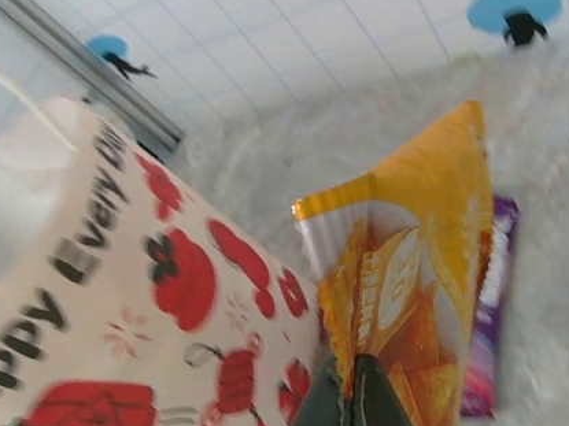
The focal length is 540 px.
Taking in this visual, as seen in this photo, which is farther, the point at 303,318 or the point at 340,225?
the point at 303,318

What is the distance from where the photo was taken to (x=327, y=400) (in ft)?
0.248

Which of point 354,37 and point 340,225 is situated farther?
point 354,37

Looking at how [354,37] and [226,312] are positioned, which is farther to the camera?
[354,37]

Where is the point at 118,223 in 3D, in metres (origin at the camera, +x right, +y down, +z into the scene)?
(-0.076, 0.005, 0.259)

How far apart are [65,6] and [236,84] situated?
0.785 ft

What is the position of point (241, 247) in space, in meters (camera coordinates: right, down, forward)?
(-0.028, 0.023, 0.369)

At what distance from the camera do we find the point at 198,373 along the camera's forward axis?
28.9 cm

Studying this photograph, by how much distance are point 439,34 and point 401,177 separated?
0.491 m

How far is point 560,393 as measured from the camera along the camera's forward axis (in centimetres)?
30.5

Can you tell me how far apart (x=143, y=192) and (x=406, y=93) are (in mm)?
354

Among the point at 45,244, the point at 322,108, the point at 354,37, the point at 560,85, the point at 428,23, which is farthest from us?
the point at 322,108

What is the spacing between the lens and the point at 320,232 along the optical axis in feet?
0.274

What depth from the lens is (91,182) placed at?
25.5cm

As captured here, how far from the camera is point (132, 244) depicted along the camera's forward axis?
263 mm

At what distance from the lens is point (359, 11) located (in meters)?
0.551

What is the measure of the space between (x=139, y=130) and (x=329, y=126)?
0.367 meters

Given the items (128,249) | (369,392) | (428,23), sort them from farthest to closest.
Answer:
(428,23) > (128,249) > (369,392)

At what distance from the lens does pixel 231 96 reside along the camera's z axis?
29.76 inches

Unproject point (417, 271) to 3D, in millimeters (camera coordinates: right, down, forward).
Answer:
(28, 12, 110)

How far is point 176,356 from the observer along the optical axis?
10.95 inches

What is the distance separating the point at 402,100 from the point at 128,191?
0.360 m

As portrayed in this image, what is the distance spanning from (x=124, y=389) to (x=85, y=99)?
2.079 feet
